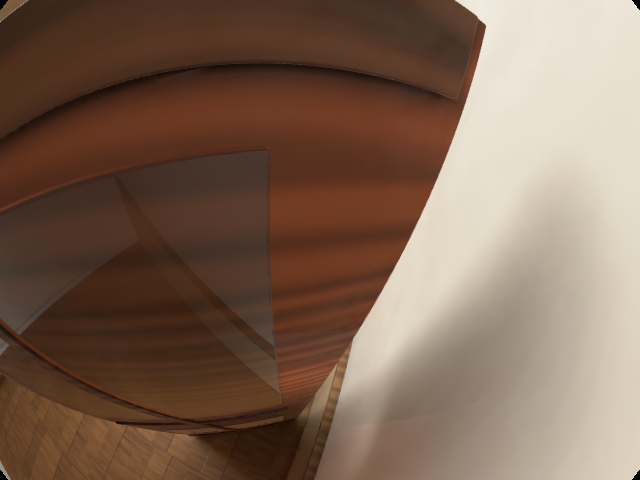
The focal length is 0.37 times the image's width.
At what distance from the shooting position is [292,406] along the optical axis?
734 mm

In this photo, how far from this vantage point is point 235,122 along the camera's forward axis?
81 millimetres

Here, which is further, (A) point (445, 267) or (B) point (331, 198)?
(A) point (445, 267)

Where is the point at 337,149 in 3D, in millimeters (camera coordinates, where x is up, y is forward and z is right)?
(42, 106, 8)

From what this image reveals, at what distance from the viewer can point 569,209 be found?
0.103 m

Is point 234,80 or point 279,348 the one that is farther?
point 279,348

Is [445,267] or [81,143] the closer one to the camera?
[81,143]

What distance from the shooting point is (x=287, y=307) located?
0.189 m

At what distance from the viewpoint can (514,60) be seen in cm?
16.6

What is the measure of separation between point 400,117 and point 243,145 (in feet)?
0.249

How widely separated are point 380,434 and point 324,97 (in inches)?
17.95

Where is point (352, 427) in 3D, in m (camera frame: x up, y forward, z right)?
(-0.471, 0.462, 0.082)

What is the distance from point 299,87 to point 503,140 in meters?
0.272

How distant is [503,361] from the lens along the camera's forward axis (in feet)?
0.444

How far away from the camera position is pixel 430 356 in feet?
0.888

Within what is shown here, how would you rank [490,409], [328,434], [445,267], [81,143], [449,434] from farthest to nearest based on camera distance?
[328,434] → [445,267] → [449,434] → [490,409] → [81,143]

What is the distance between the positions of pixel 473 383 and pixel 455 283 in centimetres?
14.2

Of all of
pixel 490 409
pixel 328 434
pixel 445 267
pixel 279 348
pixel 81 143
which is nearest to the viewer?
pixel 81 143

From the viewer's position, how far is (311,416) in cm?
124.0

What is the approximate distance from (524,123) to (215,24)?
0.283 metres

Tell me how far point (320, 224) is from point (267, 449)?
1984 mm

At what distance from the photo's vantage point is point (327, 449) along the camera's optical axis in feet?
1.929

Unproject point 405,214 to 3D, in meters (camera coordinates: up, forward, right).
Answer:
(0.018, 0.157, 0.059)
